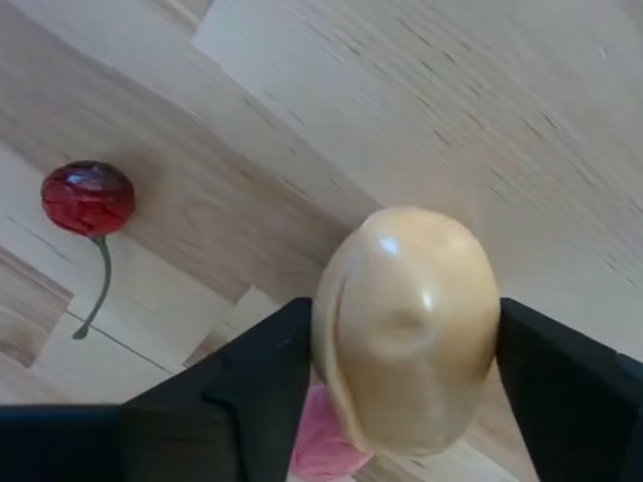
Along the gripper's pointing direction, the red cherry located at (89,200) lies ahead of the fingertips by 0.5 centimeters.
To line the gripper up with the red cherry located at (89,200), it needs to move 7.9 centimeters left.
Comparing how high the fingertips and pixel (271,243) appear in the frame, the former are lower.
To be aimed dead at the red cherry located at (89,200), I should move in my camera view up.
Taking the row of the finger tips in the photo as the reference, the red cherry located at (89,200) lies above it.
